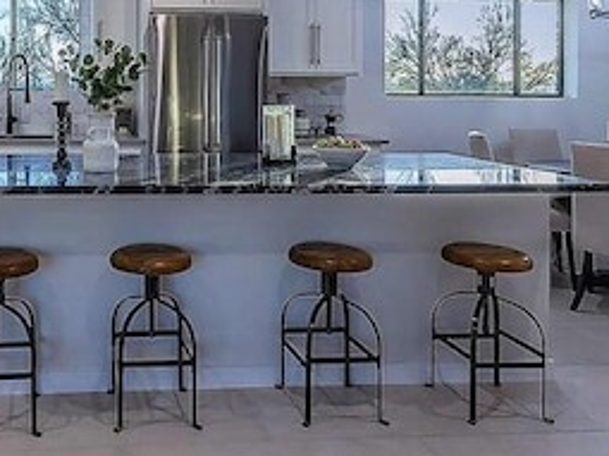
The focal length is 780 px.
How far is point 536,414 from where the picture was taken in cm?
354

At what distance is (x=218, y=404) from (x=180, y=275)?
1.79 ft

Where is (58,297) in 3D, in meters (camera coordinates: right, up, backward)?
(-1.04, -0.30, -3.28)

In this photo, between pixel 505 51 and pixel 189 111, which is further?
pixel 505 51

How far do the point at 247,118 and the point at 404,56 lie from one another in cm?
180

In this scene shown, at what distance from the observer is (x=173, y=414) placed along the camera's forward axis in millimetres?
3218

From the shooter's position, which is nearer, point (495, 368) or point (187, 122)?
point (495, 368)

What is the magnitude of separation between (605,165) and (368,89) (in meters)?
2.43

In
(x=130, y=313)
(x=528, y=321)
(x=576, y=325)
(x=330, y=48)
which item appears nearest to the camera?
(x=130, y=313)

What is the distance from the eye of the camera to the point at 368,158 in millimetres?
4136

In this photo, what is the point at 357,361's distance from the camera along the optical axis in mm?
3523

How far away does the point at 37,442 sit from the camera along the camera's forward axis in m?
2.87

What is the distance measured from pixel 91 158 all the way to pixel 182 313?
751mm

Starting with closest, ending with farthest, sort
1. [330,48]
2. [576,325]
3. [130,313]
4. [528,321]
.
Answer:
[130,313]
[528,321]
[576,325]
[330,48]

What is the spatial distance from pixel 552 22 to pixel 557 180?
4128mm

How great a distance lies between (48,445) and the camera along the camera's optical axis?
2.86 m

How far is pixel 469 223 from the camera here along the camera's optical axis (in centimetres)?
374

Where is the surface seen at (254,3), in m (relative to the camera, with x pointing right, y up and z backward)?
(-0.36, 1.64, -5.66)

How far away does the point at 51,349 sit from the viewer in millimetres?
3304

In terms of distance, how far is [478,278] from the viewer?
3.81 metres

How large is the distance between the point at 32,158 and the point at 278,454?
1.96m

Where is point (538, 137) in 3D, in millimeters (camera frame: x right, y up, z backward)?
(1700, 711, -6338)

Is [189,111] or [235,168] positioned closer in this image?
[235,168]
